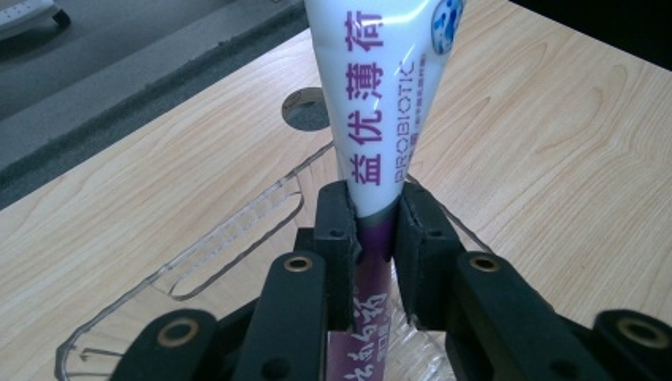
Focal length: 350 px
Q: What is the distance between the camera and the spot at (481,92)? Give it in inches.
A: Looks like 11.4 inches.
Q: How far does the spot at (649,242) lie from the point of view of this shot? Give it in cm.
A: The camera is 21.7 centimeters from the spot at (649,242).
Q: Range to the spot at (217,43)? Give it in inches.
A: Estimated at 50.7 inches.
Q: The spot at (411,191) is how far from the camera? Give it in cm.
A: Estimated at 9.7 centimeters.
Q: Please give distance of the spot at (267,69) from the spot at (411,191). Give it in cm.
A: Roughly 25.5 centimeters.
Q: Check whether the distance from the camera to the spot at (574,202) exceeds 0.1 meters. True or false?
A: True.
